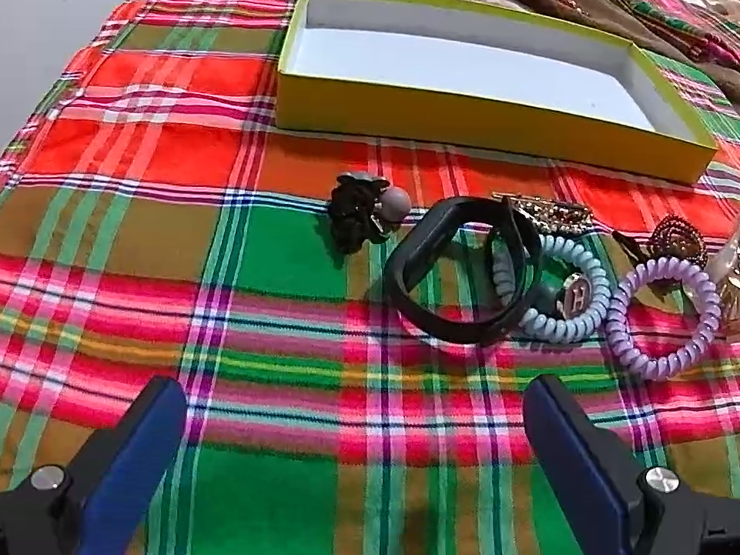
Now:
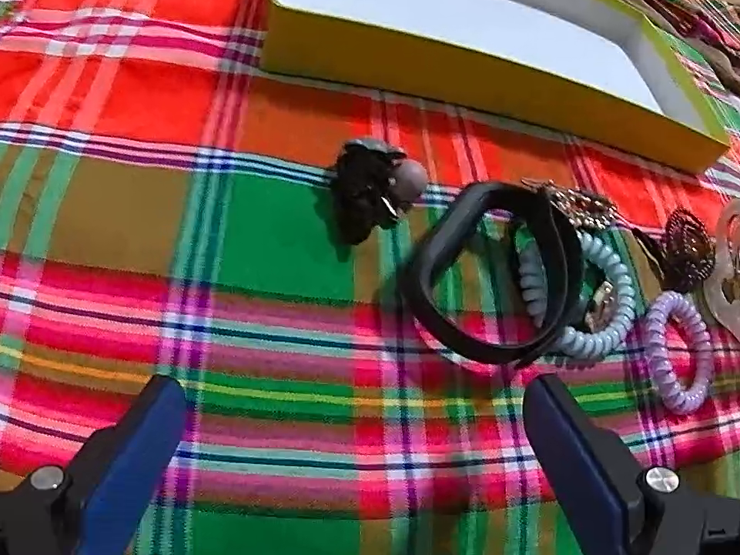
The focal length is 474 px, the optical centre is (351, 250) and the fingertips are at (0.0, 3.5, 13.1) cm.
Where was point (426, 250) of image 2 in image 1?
[400, 253]
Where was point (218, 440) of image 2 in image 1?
[227, 398]
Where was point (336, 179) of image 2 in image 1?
[330, 205]
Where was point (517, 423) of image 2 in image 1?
[490, 396]
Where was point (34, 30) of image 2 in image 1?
[91, 103]
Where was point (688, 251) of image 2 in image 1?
[676, 250]
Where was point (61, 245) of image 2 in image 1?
[116, 261]
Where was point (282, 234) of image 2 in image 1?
[290, 250]
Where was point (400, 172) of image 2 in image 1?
[385, 197]
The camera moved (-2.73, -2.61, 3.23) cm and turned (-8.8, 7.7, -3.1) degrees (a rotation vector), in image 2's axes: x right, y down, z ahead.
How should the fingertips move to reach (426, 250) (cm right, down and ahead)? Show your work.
Match in image 1: (400, 253)
Lens distortion: small
Corrected for the turn = (400, 253) rotated by (8.8, -7.7, 3.1) degrees = (338, 181)
Shift in x = 338 - 426 = -88 px
Pixels from centre = 338 - 351 = -13 px
Depth = (focal length * move right - pixels from centre * move ahead) / shift = (474 * (-2.73) - (-13) * 3.23) / (-88) = (-1294.02 - (-41.99)) / (-88) = -1252.03 / (-88) = 14.2 cm
Right of the camera = (x - centre x) * depth / focal length = (426 - 351) * 14.2 / 474 = 2.2 cm
Down from the camera = (y - centre y) * depth / focal length = (250 - 250) * 14.2 / 474 = 0.0 cm
Offset = (right, down, depth) - fingertips = (2.2, 0.0, 14.2) - (0.0, 3.5, 13.1) = (2.2, -3.5, 1.1) cm
If I closed now, would that point be between the fingertips? no
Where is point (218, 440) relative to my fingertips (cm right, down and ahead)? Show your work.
Match in image 1: (227, 398)
Lens distortion: large, but it mostly cancels out here
Corrected for the turn = (227, 398) rotated by (8.8, -7.7, 3.1) degrees = (156, 317)
Shift in y = 317 - 440 = -123 px
Pixels from centre = 317 - 250 = 67 px
Depth = (focal length * move down - pixels from centre * move ahead) / shift = (474 * (-2.61) - 67 * 3.23) / (-123) = (-1237.14 - 216.41) / (-123) = -1453.55 / (-123) = 11.8 cm
Right of the camera ~ -3.6 cm
Down from the camera ~ 5.2 cm
Offset = (right, down, depth) - fingertips = (-3.6, 5.2, 11.8) - (0.0, 3.5, 13.1) = (-3.6, 1.7, -1.3) cm
If I closed now, would that point be between the fingertips? maybe
